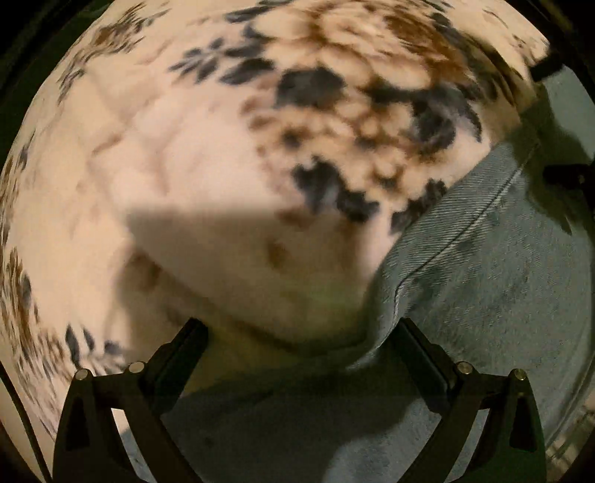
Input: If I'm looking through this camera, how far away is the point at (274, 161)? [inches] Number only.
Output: 3.3
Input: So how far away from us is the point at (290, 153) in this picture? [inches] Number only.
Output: 3.3
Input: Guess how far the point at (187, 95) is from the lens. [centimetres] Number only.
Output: 8.5
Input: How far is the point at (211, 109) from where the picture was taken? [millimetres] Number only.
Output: 85
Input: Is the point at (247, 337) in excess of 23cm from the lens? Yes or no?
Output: no
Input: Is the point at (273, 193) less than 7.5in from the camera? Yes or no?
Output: yes
